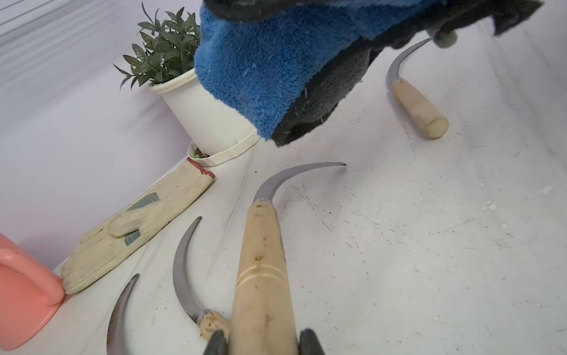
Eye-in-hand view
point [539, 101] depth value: 28.7 centimeters.
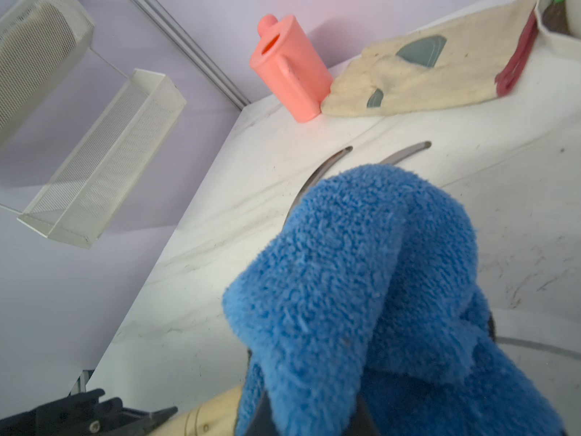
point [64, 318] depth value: 55.0 centimeters.
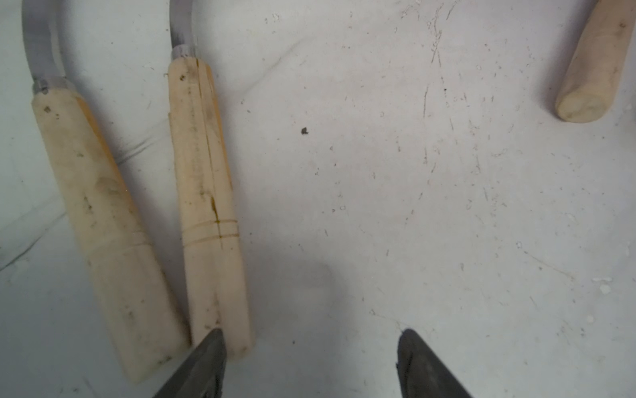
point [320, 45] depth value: 16.3 centimeters.
